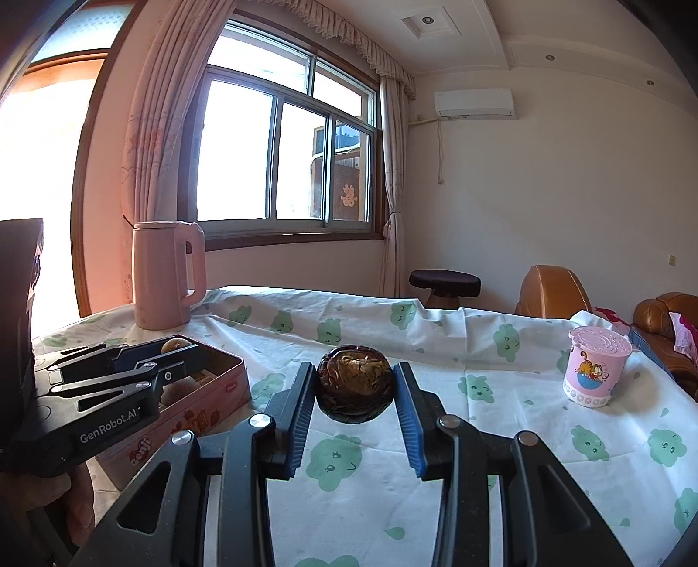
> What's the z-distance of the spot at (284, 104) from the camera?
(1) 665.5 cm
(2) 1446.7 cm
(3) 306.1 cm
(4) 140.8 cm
(4) 140.8 cm
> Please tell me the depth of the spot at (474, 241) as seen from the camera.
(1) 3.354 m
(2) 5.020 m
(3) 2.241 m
(3) 2.241 m
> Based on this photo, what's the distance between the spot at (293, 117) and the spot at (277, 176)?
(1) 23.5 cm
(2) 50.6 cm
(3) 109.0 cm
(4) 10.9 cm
(2) 50.6 cm
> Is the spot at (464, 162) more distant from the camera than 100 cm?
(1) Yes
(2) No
(1) Yes
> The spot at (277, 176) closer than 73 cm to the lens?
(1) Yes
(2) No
(2) No
